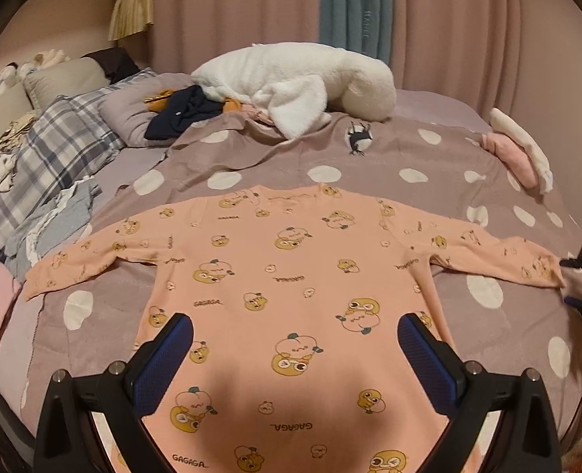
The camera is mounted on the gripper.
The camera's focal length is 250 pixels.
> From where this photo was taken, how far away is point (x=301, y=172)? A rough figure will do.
Approximately 47 centimetres.
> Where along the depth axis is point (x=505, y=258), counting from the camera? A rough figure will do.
Looks like 28 centimetres.
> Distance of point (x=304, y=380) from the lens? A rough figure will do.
The camera is 18 centimetres from point (x=304, y=380).
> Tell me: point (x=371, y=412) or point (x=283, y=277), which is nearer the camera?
Point (x=371, y=412) is in front.
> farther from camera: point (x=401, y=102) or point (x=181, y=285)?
The farther one is point (x=401, y=102).
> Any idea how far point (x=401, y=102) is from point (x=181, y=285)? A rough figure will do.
Roughly 98 centimetres in a straight line.
